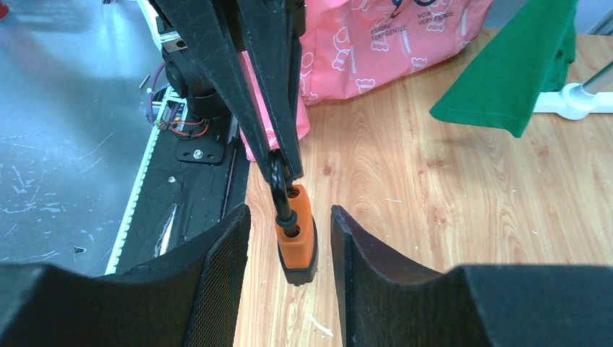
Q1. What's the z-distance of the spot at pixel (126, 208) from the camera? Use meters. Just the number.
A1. 0.419

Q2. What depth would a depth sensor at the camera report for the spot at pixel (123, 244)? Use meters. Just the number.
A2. 0.397

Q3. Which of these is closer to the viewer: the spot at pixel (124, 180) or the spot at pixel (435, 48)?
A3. spot at pixel (124, 180)

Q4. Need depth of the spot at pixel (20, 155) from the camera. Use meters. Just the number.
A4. 0.449

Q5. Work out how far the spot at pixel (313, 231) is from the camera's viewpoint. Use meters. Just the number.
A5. 0.165

